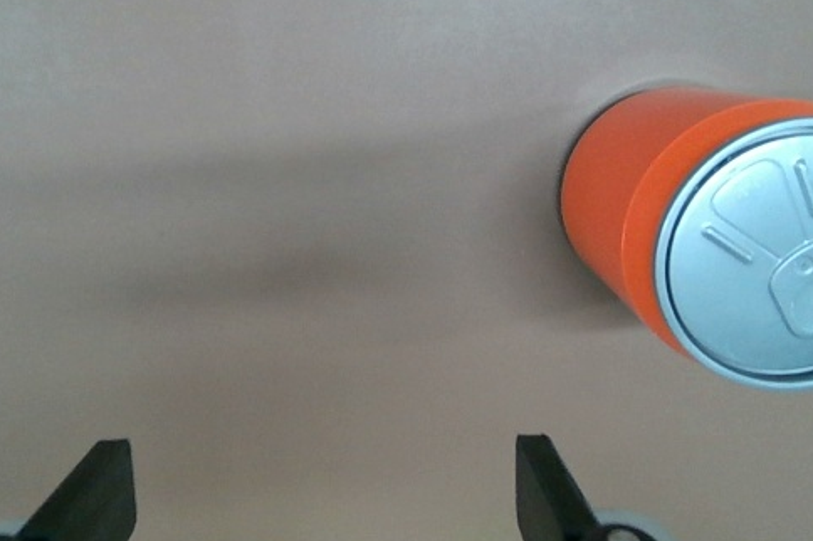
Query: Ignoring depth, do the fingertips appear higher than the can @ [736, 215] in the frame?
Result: No.
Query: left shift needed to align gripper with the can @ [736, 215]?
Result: no
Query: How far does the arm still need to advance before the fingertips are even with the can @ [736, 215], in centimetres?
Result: 20.7 cm along the approach axis.
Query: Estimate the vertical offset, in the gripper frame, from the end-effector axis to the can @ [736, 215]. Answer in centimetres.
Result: It's 3.2 cm up in the gripper's frame.
